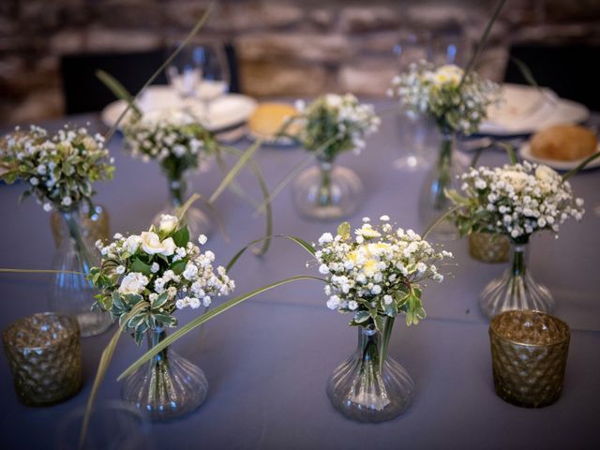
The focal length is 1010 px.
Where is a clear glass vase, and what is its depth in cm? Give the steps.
Pixel: (75, 277)
Opposite edges: (67, 211), (84, 336)
Apparent size = √((84 − 67)² + (336 − 211)²) = 126 px
Actual size ≈ 13.7 cm
Distance from the camera = focal length × actual size / apparent size = 1010 × 13.7 / 126 = 109.8 cm
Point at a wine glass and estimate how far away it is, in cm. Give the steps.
Pixel: (405, 117)
Opposite edges: (412, 32), (412, 170)
Apparent size = 170 − 32 = 138 px
Actual size ≈ 20.9 cm
Distance from the camera = focal length × actual size / apparent size = 1010 × 20.9 / 138 = 153.0 cm
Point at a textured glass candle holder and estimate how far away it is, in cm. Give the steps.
Pixel: (529, 356)
Opposite edges: (525, 310), (532, 407)
Apparent size = √((532 − 525)² + (407 − 310)²) = 97 px
Actual size ≈ 9.1 cm
Distance from the camera = focal length × actual size / apparent size = 1010 × 9.1 / 97 = 94.8 cm
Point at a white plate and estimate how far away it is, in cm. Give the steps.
Pixel: (171, 102)
Opposite edges: (107, 106), (253, 110)
Apparent size = √((253 − 107)² + (110 − 106)²) = 146 px
Actual size ≈ 24.8 cm
Distance from the camera = focal length × actual size / apparent size = 1010 × 24.8 / 146 = 171.6 cm
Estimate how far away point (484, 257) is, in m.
1.202
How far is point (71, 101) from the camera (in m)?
1.977
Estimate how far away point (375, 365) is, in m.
0.948
